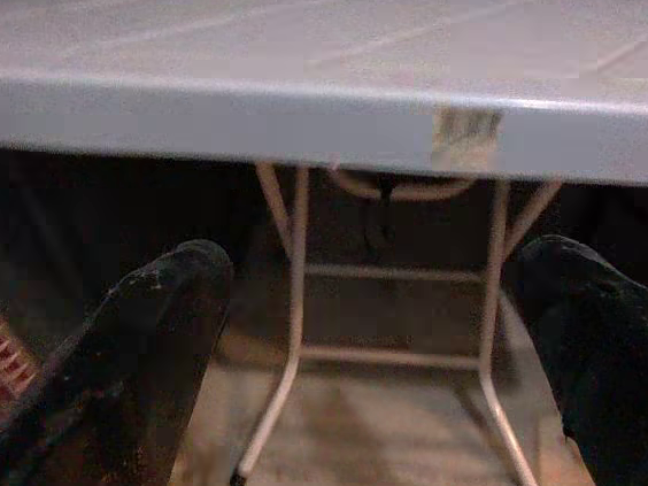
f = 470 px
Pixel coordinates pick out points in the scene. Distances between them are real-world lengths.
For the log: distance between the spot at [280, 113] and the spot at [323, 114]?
2.2 cm
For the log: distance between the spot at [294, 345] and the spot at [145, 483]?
95.1 cm
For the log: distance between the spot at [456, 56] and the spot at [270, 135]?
11.5 cm
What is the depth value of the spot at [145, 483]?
6.8 cm
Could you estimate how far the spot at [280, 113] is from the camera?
23.6 cm
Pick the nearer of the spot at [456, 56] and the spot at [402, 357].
The spot at [456, 56]
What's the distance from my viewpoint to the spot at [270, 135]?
24.3 cm
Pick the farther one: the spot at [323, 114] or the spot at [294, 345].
The spot at [294, 345]
